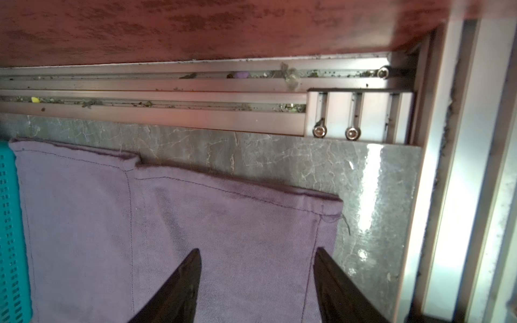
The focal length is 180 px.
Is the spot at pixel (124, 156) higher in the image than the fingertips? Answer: yes
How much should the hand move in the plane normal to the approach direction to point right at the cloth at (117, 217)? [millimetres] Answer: left: 178 mm; down: 78 mm
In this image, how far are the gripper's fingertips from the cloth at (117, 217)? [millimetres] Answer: approx. 224 mm
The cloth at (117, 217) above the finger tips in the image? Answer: yes
